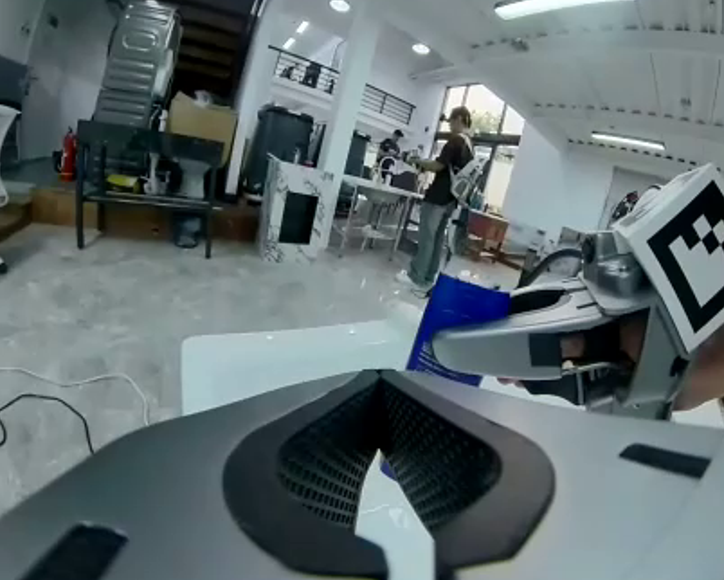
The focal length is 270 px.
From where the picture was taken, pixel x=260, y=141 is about 7.7 ft away.
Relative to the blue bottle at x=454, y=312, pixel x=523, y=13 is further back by 3.6 ft.
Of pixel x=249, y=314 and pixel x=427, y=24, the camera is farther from pixel x=427, y=24.
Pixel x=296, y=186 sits 6.6 ft from the camera.
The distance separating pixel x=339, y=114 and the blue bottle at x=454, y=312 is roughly 8.9 ft.
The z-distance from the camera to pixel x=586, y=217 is 13.6 ft.
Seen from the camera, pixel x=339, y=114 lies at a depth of 7.4 ft.
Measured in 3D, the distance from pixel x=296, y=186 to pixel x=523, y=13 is 8.0 ft.
